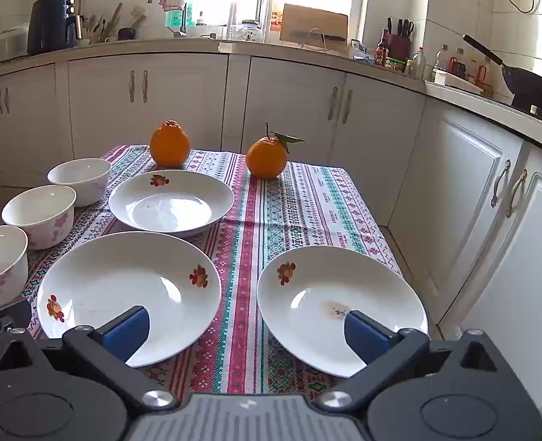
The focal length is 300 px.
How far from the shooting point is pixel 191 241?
0.39 metres

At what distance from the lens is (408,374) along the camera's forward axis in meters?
0.07

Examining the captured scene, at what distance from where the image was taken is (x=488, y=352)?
0.06 m

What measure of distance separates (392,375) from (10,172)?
1.97 metres

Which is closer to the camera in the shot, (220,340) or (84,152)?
(220,340)

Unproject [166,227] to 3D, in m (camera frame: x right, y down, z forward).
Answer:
(-0.143, 0.008, 0.400)

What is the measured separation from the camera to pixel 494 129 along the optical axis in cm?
70.1

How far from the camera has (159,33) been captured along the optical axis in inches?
55.19

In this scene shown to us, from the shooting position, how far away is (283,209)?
1.657ft

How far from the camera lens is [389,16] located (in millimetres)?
1356

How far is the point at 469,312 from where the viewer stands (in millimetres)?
762

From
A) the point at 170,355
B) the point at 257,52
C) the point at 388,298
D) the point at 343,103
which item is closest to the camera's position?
the point at 170,355

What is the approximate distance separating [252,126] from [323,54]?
421 millimetres

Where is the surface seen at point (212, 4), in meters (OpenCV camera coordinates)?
(-0.305, -1.253, 1.402)

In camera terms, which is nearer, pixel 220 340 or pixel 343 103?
pixel 220 340

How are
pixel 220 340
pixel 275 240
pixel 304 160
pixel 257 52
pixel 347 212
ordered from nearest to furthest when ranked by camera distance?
pixel 220 340 < pixel 275 240 < pixel 347 212 < pixel 257 52 < pixel 304 160

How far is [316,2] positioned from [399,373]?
6.184 feet

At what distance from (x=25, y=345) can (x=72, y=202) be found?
33.0 cm

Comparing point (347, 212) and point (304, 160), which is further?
point (304, 160)

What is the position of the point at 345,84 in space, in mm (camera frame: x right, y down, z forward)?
(310, -554, 1128)

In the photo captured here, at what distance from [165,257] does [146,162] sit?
0.35m

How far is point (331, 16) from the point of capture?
1.37 meters

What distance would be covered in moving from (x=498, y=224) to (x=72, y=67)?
1.72m
